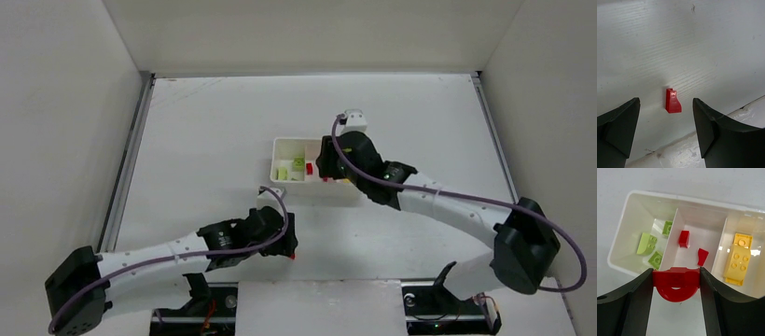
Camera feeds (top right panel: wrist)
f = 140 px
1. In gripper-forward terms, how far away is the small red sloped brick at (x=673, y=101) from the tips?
2 cm or so.
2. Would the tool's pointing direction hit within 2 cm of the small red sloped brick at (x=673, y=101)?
no
